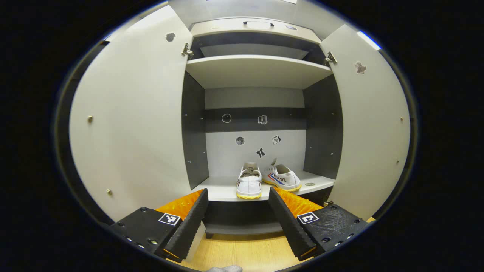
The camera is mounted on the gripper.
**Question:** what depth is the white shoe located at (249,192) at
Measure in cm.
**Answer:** It's 26.9 cm away.

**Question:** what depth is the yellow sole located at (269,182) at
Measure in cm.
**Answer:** It's 38.9 cm away.

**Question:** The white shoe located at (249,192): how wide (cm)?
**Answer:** 5.9 cm or so.

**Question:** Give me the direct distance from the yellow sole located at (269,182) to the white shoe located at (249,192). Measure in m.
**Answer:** ~0.147 m

